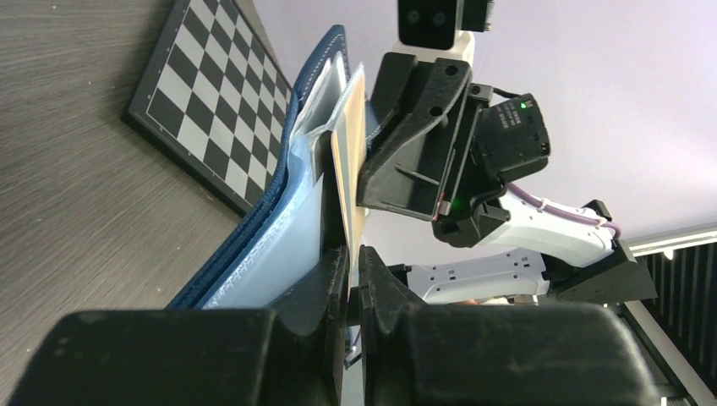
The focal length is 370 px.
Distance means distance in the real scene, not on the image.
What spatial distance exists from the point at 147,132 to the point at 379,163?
24.2 cm

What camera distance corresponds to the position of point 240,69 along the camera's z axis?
1.620 feet

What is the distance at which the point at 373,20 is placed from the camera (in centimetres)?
66.0

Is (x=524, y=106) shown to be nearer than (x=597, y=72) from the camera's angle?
Yes

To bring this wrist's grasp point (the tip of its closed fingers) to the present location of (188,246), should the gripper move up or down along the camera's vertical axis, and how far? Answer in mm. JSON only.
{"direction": "down", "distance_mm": 23}

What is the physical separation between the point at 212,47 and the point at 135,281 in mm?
294

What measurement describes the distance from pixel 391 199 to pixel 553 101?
2.154 ft

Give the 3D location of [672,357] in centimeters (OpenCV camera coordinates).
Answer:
(295.6, 144.7, 340.3)

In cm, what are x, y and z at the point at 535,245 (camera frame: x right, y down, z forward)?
(20.7, 4.9, 42.4)

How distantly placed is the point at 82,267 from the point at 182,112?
173mm

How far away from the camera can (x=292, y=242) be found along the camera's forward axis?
0.12 metres

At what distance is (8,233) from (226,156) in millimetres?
217

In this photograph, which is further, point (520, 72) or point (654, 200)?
point (654, 200)

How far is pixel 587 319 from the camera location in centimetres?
3.3

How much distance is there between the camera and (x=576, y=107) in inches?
27.89

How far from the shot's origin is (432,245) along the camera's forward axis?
89.1cm

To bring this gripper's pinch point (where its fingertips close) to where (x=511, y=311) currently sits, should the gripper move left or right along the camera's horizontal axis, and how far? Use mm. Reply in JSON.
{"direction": "right", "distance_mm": 17}

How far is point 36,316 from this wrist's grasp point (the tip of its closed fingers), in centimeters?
20.7

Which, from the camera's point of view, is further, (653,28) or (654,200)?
(654,200)

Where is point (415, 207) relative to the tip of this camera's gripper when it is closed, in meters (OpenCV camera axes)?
(0.037, -0.016, 0.071)

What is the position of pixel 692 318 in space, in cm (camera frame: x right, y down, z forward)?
(302.7, 103.9, 327.4)

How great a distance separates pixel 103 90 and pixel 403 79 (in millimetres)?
251

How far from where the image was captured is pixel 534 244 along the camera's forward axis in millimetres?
422

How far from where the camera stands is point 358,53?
2.261 feet

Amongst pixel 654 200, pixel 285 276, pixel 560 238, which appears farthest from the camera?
pixel 654 200

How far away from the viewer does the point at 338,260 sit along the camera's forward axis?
0.12 m

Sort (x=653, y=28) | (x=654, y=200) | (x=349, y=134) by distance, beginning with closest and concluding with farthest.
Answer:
(x=349, y=134) → (x=653, y=28) → (x=654, y=200)
